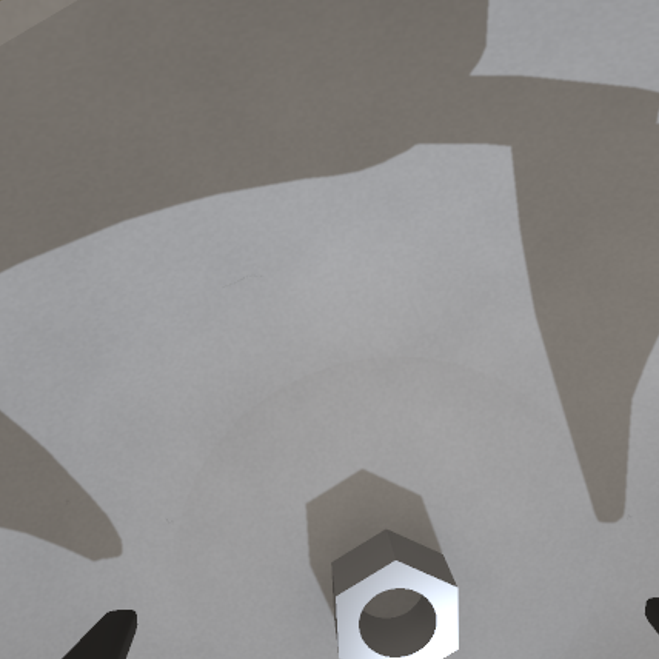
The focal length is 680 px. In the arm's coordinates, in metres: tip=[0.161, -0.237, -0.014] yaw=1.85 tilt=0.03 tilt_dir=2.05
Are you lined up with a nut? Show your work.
Nut: pixel (405, 632)
Where the gripper would land: (383, 579)
Error right in the image ≈ 0.003 m
Error up in the image ≈ -0.007 m
Image right, in the arm's axes = (cos(yaw), sin(yaw)) = (cos(1.85), sin(1.85)) = (-0.276, 0.961)
Image up, in the arm's axes = (-sin(yaw), cos(yaw)) = (-0.961, -0.276)
Move = error right · image right + error up · image up = 0.003 · (-0.276, 0.961) + (-0.007) · (-0.961, -0.276) = (0.006, 0.005) m
Target = tip + move = (0.161, -0.237) + (0.006, 0.005) = (0.167, -0.232) m
Distance to move = √(0.006² + 0.005²) = 0.008 m
Lined up (within 0.02 m)? 0.008 < 0.02, so yes
